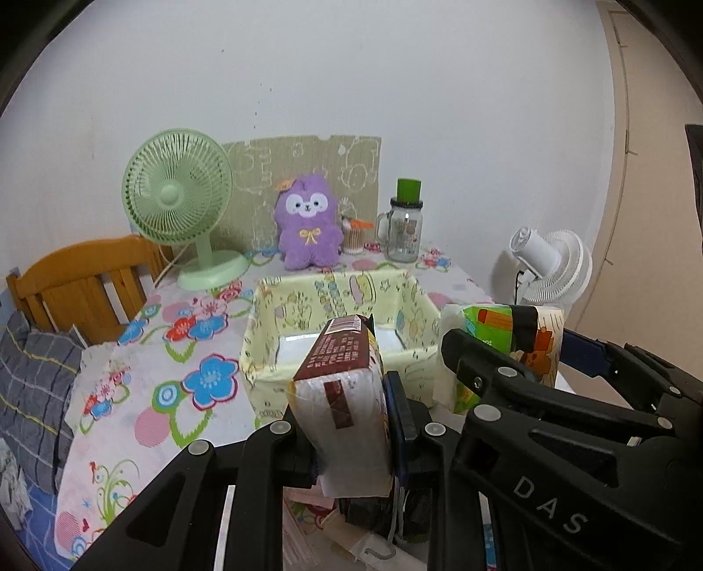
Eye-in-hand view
The estimated depth of pixel (235, 129) from the camera is 47.9 cm.
Depth-wise, of pixel (576, 273) and pixel (286, 280), the nearer is pixel (286, 280).
The distance from the camera to pixel (381, 521) comes out to 15.4 cm.
The image puts pixel (253, 254) at a depth of 63.0 cm.
Pixel (215, 291) is at a depth of 48.2 cm.
The image puts pixel (440, 194) at a depth of 67.1 cm.
Going straight from pixel (286, 280) to pixel (576, 273) covers 73.3 cm.
